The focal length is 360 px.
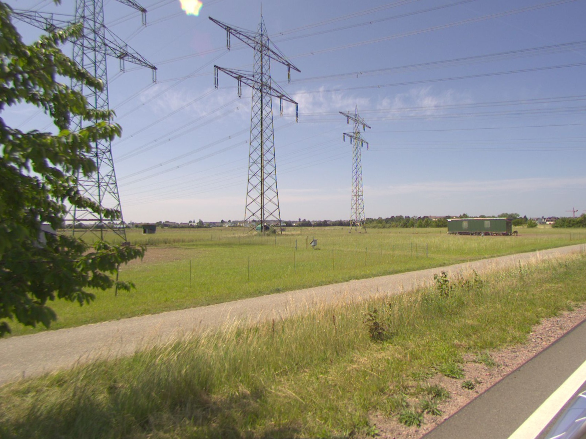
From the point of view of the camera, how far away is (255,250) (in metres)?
32.6

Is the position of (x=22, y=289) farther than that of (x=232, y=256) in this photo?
No

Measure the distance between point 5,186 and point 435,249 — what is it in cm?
3101

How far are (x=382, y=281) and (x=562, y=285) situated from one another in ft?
24.2

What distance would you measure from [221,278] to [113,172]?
110 feet

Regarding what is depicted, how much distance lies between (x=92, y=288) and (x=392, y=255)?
62.9 feet

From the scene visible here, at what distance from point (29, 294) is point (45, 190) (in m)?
10.3

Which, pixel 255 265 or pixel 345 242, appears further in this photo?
pixel 345 242

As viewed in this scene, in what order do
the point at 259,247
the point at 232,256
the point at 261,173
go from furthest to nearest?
the point at 261,173, the point at 259,247, the point at 232,256

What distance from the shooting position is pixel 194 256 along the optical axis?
27718mm

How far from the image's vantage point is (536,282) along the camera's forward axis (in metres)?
9.00

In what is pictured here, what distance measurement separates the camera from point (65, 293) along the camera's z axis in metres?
13.1

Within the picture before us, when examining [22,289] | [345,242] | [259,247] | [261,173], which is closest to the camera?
[22,289]

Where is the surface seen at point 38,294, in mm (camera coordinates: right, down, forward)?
(-8910, 2540, 12910)

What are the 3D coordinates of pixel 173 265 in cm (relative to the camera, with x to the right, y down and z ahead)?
(-693, 255, 2128)

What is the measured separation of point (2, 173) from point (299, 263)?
17.7 meters

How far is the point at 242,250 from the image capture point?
1287 inches

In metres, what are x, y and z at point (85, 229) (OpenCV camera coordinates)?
(-22.54, 1.10, 39.83)

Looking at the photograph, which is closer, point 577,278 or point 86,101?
point 86,101

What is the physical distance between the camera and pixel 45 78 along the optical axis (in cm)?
261

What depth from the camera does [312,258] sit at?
24.3 metres

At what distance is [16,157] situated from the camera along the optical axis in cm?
242

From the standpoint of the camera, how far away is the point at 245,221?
216 ft
